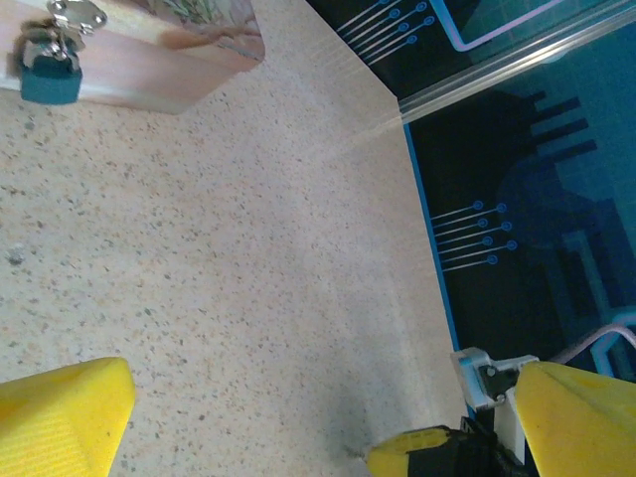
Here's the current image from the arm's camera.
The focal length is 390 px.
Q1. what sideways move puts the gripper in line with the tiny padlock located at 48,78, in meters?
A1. left: 0.130

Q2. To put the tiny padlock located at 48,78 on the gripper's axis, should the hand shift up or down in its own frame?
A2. up

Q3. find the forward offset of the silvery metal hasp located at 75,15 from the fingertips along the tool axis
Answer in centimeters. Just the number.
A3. 10.6

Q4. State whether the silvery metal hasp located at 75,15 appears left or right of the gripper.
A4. left

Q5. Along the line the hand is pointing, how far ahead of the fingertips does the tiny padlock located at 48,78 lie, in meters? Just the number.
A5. 0.123

